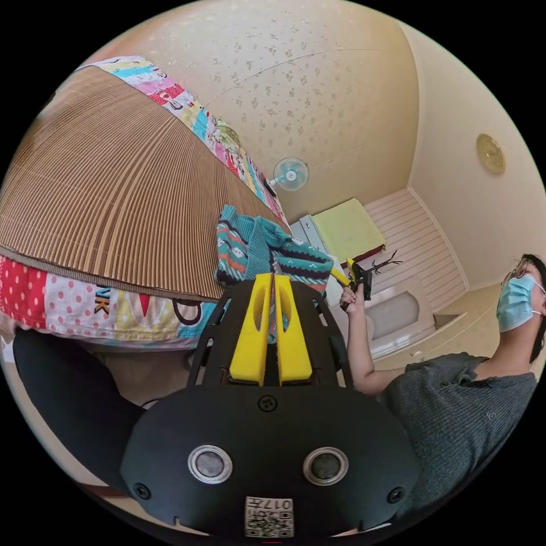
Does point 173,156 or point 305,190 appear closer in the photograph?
point 173,156

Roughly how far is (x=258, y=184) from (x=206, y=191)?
1.031 m

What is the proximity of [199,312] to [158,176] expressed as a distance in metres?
0.413

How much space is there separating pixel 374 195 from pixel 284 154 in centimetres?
198.5

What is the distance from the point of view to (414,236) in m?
2.224

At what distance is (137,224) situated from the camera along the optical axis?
0.840 ft

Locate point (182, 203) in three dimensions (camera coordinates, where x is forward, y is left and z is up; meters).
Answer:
(0.407, 0.279, 0.226)

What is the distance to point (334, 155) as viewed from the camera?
1.695 meters

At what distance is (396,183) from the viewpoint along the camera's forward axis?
2198 millimetres

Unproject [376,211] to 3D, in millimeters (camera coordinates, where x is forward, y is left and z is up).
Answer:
(2594, -1961, 1298)

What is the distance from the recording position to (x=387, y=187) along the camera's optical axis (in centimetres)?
230.9

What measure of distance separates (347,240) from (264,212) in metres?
1.790

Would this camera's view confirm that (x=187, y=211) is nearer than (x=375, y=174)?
Yes

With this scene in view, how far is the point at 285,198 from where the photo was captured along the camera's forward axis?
2289mm

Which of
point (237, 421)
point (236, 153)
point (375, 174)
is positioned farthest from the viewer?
point (375, 174)

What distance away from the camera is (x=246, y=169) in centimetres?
126.8

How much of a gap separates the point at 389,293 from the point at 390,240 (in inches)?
37.19

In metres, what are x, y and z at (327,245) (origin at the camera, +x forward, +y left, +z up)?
(2.532, -0.851, 0.551)

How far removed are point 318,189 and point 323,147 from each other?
720 millimetres

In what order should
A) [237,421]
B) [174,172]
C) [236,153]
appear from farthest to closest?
[236,153], [174,172], [237,421]

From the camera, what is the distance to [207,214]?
1.681ft

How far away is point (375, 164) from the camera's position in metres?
1.834

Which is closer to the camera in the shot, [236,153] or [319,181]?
[236,153]
